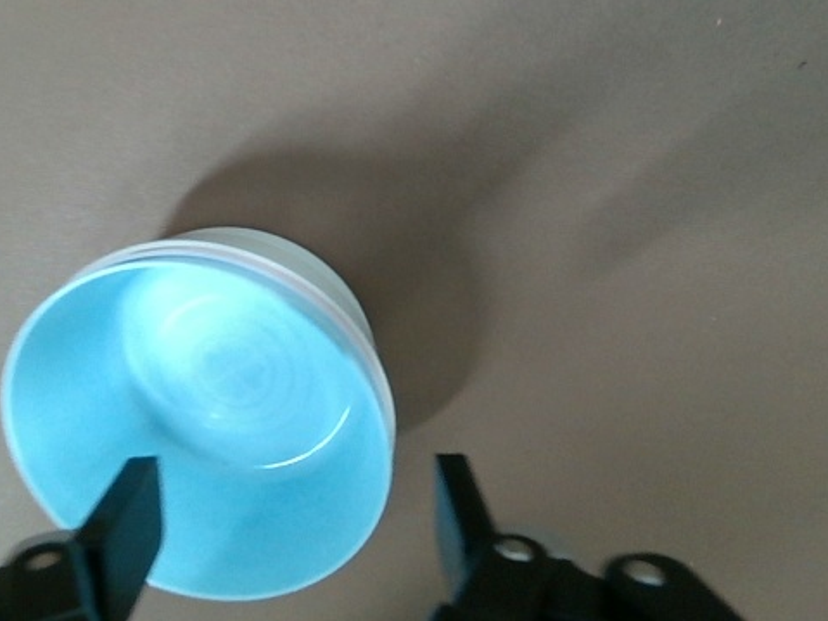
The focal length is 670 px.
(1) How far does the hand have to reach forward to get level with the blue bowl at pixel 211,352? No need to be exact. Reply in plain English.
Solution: The fingertips would draw even with the blue bowl at pixel 211,352 after a forward move of 0.06 m.
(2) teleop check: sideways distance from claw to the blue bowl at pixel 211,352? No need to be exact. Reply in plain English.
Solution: The off-center distance of the blue bowl at pixel 211,352 from the gripper centerline is 0.03 m left.
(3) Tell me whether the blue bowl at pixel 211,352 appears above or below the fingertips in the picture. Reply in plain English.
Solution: The blue bowl at pixel 211,352 appears above the fingertips in the picture.
